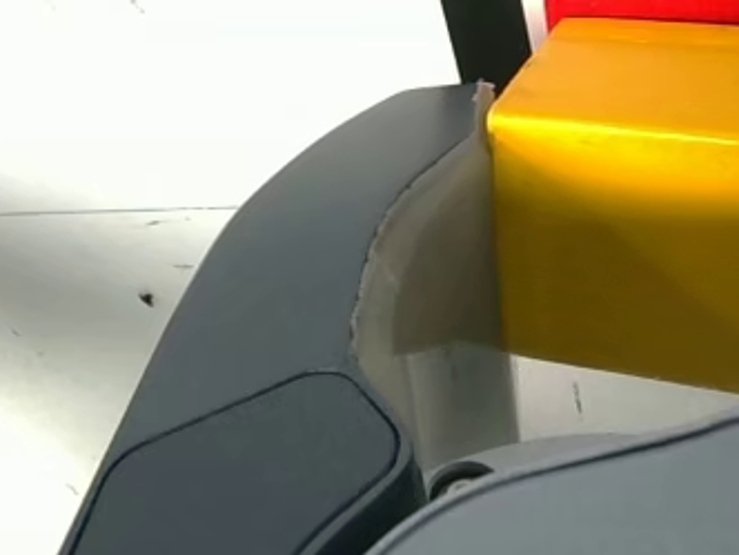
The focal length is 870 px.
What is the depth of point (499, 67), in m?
0.198
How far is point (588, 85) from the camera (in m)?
0.115
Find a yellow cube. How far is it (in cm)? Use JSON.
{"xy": [651, 141], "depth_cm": 10.3}
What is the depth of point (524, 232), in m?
0.115
